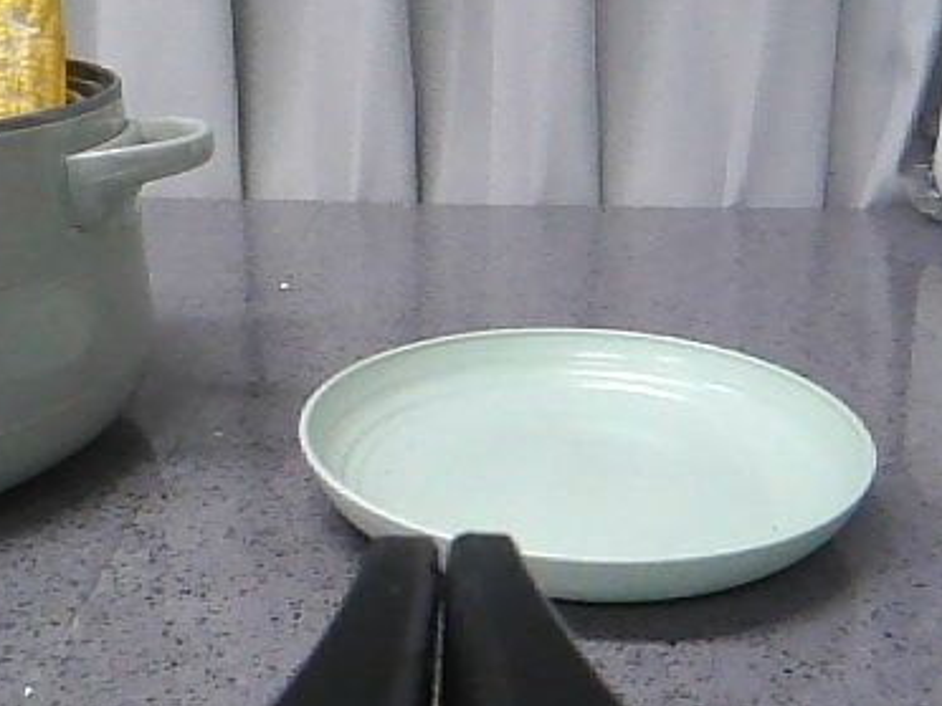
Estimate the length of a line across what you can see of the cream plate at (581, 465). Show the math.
Real size ≈ 18.6 cm
Opposite edges: (312, 465), (874, 465)
Apparent size = 874 − 312 = 562 px
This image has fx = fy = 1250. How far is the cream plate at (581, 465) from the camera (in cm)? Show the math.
Depth = focal length × real size ÷ apparent size = 1250 × 18.6 ÷ 562 = 41.4 cm
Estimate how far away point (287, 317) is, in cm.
64.6
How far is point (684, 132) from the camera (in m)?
0.880
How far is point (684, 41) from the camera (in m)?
0.861
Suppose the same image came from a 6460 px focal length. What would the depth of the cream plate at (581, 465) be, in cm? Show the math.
Depth = focal length × real size ÷ apparent size = 6460 × 18.6 ÷ 562 = 213.8 cm
